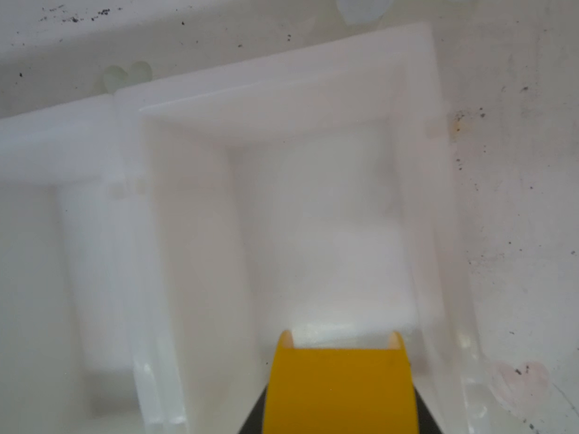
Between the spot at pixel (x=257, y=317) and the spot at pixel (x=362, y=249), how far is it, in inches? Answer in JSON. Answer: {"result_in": 3.1}
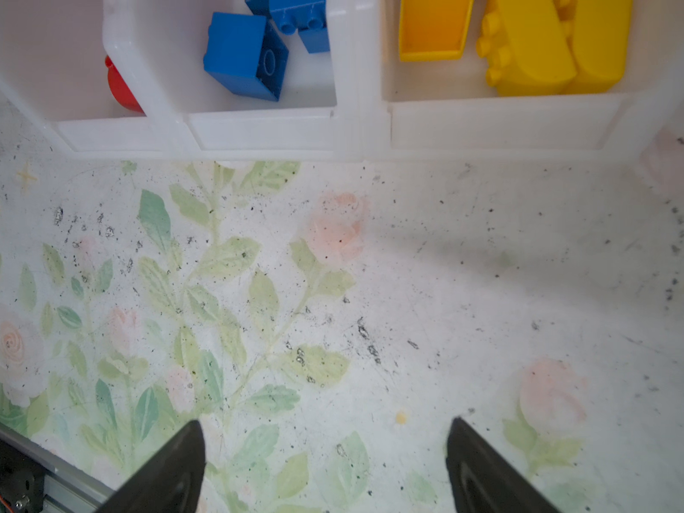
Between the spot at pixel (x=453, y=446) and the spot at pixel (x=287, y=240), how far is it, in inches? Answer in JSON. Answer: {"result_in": 6.3}
